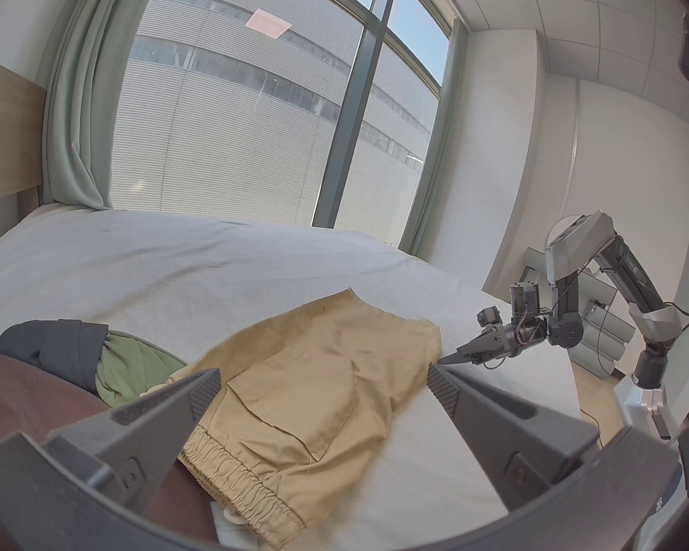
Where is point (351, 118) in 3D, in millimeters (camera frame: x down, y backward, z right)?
(-1011, -1230, 66)

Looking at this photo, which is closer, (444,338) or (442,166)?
(444,338)

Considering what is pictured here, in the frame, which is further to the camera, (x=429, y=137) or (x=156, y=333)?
(x=429, y=137)

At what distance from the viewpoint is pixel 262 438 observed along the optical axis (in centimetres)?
15.9

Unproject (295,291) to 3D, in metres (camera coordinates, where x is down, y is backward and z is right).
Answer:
(0.037, -0.509, -0.114)

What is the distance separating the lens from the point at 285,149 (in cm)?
114.8

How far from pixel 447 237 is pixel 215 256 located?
2008 millimetres

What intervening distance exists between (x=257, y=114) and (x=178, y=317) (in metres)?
1.154

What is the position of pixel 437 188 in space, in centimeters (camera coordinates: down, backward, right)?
(-81.1, -193.5, 89.4)

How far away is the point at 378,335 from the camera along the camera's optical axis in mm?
418

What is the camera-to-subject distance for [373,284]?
0.707 metres

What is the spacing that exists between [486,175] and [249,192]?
196.5 cm

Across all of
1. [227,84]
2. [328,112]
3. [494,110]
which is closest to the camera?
[227,84]

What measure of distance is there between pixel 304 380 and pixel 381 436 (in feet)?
0.366

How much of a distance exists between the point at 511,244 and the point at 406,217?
1.215 m

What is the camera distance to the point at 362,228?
69.20 inches

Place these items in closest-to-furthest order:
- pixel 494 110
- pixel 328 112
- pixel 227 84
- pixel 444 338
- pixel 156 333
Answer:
pixel 156 333, pixel 444 338, pixel 227 84, pixel 328 112, pixel 494 110

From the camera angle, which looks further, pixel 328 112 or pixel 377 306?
pixel 328 112

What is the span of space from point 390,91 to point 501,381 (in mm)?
1929

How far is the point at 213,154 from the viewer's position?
887 millimetres

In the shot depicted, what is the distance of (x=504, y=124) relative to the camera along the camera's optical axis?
1.490m

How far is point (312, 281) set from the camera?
58.9cm

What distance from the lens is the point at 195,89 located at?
0.672m
